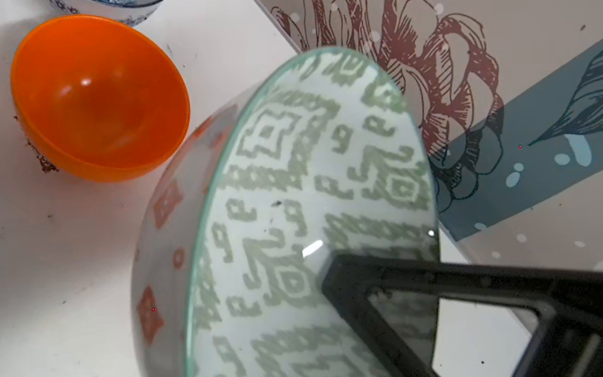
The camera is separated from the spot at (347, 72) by 5.6 in.
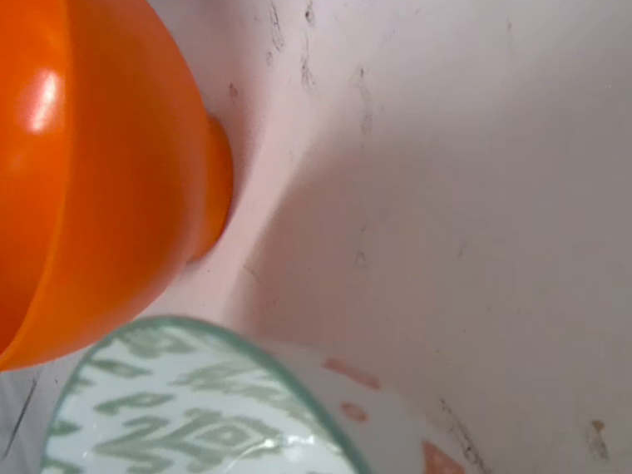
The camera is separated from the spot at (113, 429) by 5.1 in.
